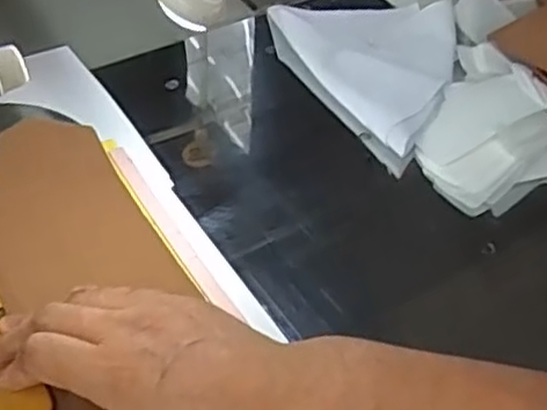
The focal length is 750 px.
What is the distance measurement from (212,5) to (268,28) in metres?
0.27

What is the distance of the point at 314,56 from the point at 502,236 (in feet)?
0.65

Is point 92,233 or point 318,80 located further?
point 318,80

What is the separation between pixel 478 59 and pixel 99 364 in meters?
0.38

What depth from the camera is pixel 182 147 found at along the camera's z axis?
499 mm

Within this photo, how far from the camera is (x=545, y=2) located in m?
0.57

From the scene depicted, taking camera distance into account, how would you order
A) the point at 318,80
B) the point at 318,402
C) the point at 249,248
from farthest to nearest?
1. the point at 318,80
2. the point at 249,248
3. the point at 318,402

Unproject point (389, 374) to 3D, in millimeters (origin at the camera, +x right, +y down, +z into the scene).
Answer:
(49, 72, 311)

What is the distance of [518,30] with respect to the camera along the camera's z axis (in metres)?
0.56

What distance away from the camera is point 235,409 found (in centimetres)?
31.7

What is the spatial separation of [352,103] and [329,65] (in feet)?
0.16

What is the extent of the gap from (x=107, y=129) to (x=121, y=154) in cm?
2.8

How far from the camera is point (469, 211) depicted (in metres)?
0.47

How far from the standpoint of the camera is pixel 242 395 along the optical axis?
320 millimetres

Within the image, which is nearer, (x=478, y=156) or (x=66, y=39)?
(x=478, y=156)

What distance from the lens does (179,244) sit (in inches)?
17.28

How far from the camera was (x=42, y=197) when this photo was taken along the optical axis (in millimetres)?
450

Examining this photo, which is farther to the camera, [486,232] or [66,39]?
[66,39]

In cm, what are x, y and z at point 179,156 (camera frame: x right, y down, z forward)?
(-6.2, -3.1, 49.1)

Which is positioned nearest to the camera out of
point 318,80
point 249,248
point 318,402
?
point 318,402

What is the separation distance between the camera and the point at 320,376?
12.55 inches

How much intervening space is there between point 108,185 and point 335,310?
0.16m

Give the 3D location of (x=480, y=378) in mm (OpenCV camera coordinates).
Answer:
(87, 73, 307)
